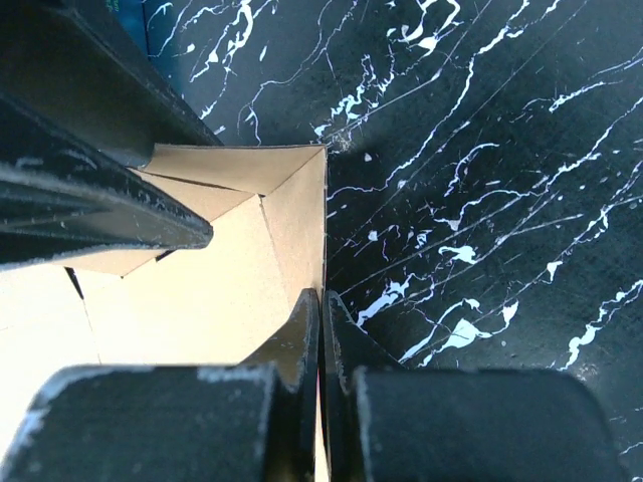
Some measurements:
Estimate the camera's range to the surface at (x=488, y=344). Its depth is about 0.230 m.
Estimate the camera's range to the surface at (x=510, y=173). Its depth is about 0.219 m.
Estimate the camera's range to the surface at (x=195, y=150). Its depth is about 0.135 m.
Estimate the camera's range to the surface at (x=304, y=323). Its depth is about 0.106 m.
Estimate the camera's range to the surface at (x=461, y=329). Its depth is about 0.234 m.
